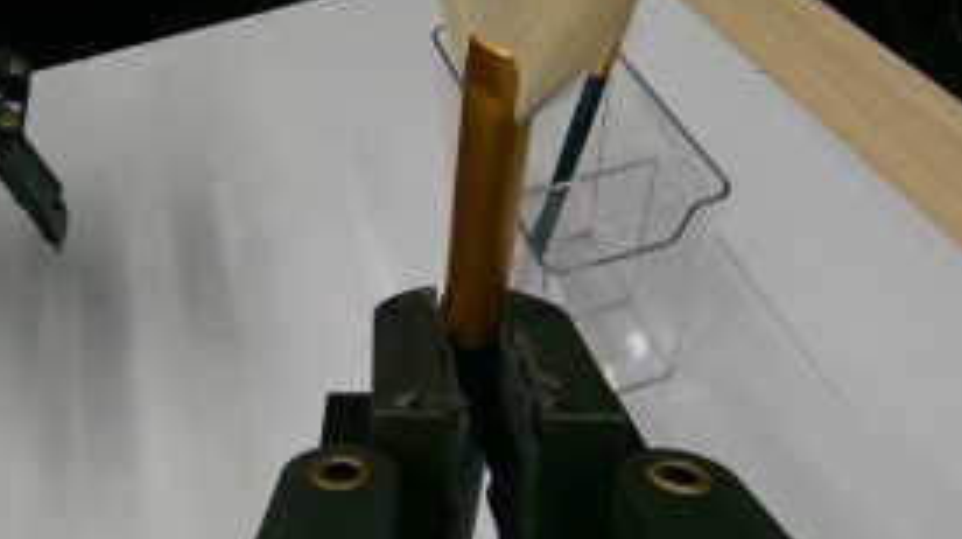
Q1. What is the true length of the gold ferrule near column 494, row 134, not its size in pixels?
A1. 3.6 cm

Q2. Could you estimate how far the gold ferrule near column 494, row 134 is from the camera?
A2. 8.3 cm

